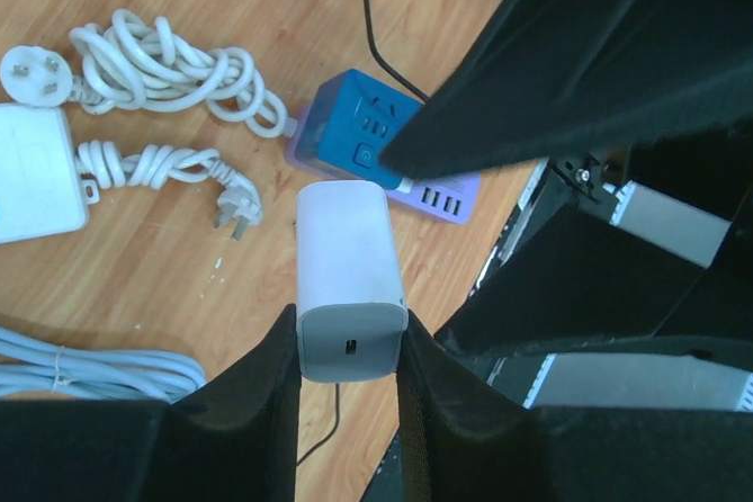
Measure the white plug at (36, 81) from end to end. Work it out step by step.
Physical span: about 3.3 cm
Edges: (36, 46), (36, 106)
Span in the image = 106 - 46 = 60 px
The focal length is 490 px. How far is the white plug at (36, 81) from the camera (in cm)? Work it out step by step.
Depth = focal length * physical span / span in the image = 490 * 3.3 / 60 = 26.9 cm
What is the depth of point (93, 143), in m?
0.297
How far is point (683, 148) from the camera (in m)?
0.155
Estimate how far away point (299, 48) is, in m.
0.369
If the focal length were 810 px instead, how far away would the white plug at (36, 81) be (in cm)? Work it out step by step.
Depth = focal length * physical span / span in the image = 810 * 3.3 / 60 = 44.5 cm
